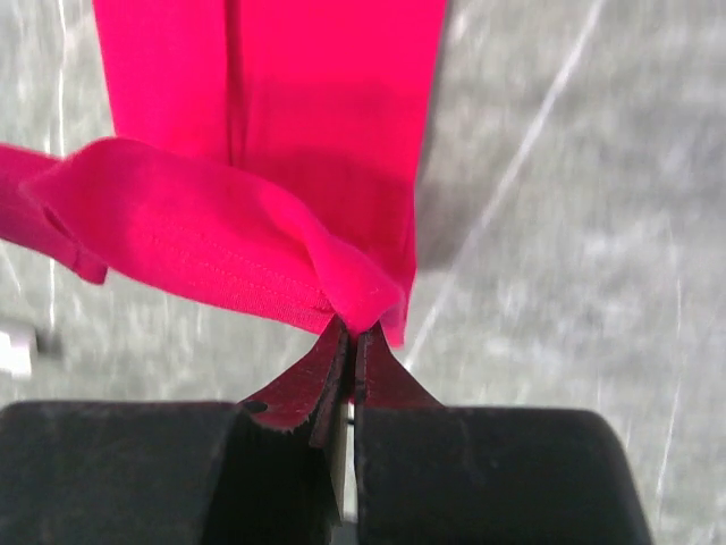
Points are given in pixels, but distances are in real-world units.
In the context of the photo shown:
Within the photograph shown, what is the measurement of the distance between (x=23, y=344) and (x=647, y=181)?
0.464 metres

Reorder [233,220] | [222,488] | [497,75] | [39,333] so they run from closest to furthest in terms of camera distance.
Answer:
[222,488], [233,220], [497,75], [39,333]

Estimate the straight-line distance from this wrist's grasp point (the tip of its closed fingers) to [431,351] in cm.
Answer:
15.8

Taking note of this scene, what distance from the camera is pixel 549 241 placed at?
0.834 feet

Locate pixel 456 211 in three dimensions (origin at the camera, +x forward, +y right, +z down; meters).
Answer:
(0.261, 0.049, -0.034)

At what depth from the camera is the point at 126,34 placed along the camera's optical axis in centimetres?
26.2

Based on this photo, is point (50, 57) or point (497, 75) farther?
point (50, 57)

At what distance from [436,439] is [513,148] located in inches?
9.28

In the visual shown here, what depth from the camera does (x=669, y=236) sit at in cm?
23.8

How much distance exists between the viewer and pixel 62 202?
165mm

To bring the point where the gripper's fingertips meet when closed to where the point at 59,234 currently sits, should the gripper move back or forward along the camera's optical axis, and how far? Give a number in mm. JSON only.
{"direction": "forward", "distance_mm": 26}

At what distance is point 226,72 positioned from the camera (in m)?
0.255

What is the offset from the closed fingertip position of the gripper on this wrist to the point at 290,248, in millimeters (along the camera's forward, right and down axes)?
(13, -24, -26)

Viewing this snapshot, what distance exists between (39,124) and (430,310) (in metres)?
0.302

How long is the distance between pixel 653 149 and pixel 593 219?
0.146 feet

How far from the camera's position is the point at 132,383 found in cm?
37.7

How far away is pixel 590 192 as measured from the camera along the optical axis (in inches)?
9.45

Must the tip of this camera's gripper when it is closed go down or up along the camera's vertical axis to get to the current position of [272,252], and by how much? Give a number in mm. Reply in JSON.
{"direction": "up", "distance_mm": 25}

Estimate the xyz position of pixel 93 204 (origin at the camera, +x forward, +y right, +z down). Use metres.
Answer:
(0.167, -0.105, -0.025)

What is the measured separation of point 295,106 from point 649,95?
0.605 ft

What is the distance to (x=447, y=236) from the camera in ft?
0.878

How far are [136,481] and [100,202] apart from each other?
16.7 centimetres

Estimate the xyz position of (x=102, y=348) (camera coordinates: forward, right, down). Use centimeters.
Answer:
(37.2, -22.7, 6.5)

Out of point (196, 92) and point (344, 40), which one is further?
point (196, 92)

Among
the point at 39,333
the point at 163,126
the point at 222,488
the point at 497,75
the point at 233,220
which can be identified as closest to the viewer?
the point at 222,488

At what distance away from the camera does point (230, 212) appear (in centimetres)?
16.6
